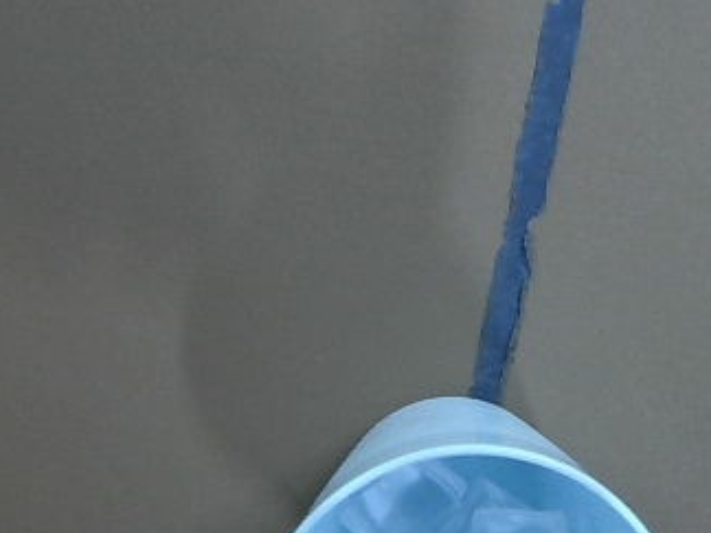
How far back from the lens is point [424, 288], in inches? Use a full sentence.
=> The depth of point [424, 288] is 10.1 inches.
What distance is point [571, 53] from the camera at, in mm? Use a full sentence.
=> Point [571, 53] is at a depth of 250 millimeters.
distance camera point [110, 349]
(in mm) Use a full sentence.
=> The range from the camera to point [110, 349] is 263 millimeters.
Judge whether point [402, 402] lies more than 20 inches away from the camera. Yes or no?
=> No
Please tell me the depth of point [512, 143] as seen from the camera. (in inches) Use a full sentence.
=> Looking through the camera, point [512, 143] is about 10.0 inches away.
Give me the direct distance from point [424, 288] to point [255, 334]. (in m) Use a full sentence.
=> The vector from point [424, 288] to point [255, 334] has a length of 0.044 meters.
